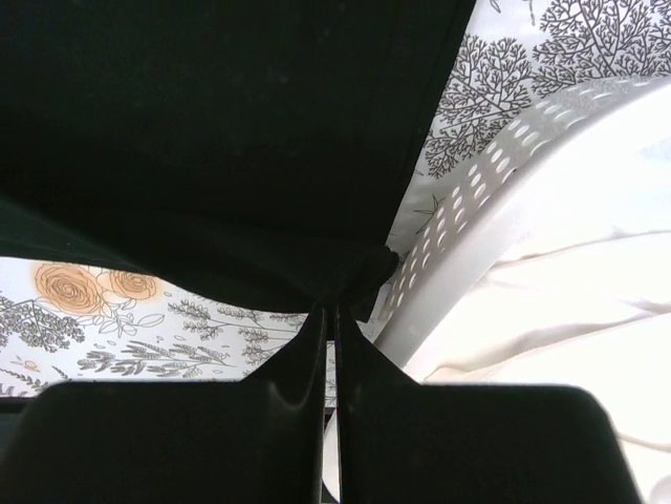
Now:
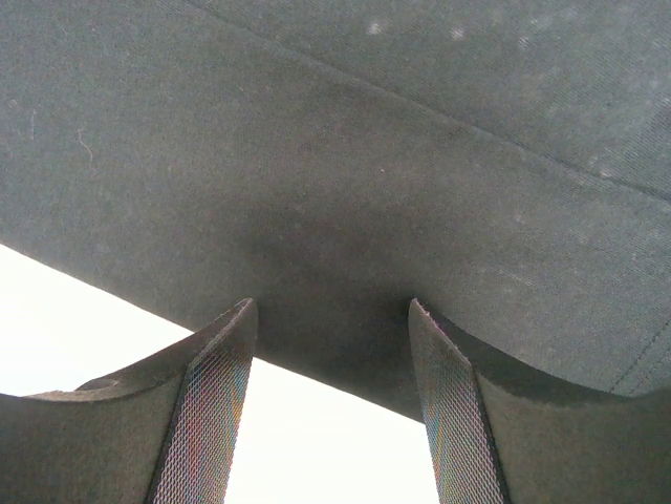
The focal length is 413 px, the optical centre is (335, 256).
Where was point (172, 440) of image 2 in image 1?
on the gripper
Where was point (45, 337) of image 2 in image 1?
out of view
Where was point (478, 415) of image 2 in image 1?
on the gripper
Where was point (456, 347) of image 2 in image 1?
on the gripper
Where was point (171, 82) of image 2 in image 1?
out of view
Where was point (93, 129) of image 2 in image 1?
out of view
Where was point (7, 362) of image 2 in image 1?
out of view
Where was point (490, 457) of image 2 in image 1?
on the gripper
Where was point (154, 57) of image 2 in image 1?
out of view
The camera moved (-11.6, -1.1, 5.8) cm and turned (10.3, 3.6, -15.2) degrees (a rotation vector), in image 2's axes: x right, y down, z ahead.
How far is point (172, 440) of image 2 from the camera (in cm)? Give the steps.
Same point in image 1: it moves with the camera, so can't triangulate
Depth by eye ≈ 7.5 cm
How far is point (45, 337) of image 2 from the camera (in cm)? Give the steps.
Same point in image 1: out of view, so can't triangulate
Depth by eye ≈ 18.2 cm
